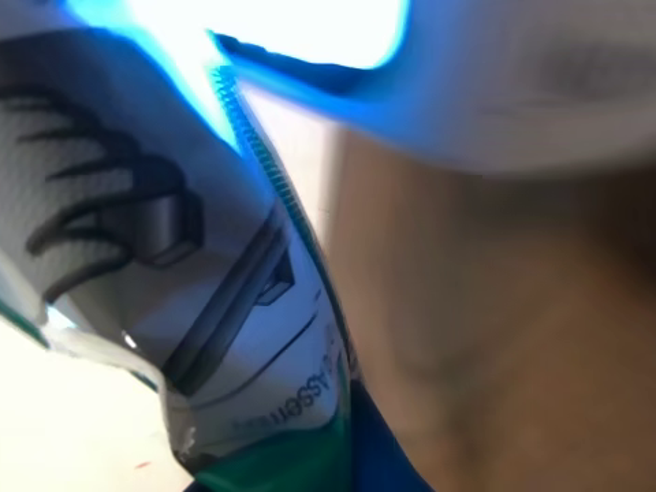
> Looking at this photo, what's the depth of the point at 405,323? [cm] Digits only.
24.2
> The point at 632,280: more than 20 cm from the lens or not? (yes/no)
no
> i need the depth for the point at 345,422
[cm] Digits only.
7.2
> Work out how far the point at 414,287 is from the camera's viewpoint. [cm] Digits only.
22.4
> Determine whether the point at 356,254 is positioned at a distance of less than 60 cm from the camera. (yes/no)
yes
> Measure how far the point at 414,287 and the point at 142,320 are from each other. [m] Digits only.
0.178
